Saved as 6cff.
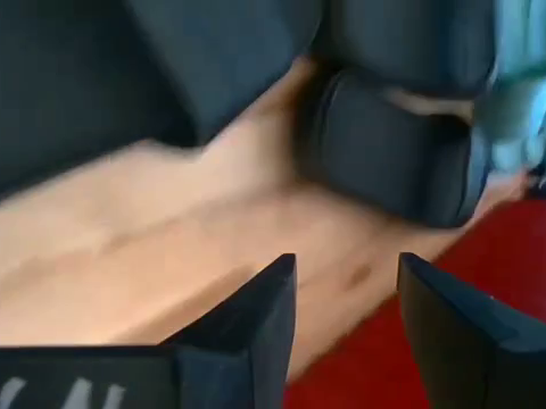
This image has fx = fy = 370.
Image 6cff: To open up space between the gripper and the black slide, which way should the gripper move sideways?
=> Left.
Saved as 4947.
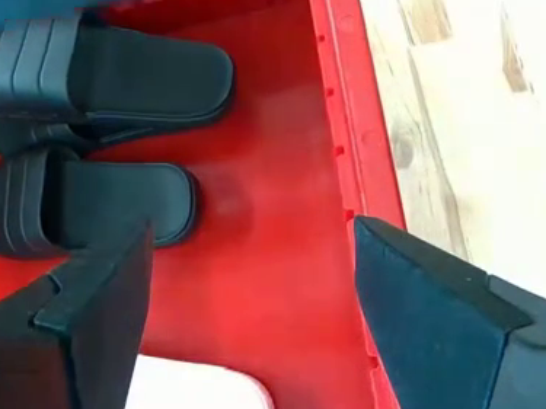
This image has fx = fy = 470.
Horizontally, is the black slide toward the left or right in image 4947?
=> Left.
